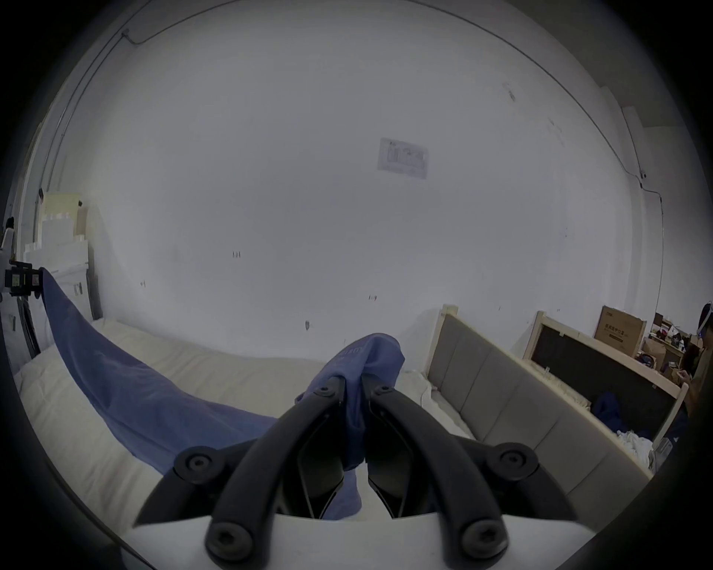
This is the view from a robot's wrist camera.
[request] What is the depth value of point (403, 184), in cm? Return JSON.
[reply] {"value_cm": 83.0}
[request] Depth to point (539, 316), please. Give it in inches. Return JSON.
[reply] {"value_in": 41.5}
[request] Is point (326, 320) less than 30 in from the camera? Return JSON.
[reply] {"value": false}
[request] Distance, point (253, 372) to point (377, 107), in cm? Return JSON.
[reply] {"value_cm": 128.5}
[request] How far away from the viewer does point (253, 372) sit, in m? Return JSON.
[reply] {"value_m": 0.751}
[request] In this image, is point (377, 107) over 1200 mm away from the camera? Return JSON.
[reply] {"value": false}
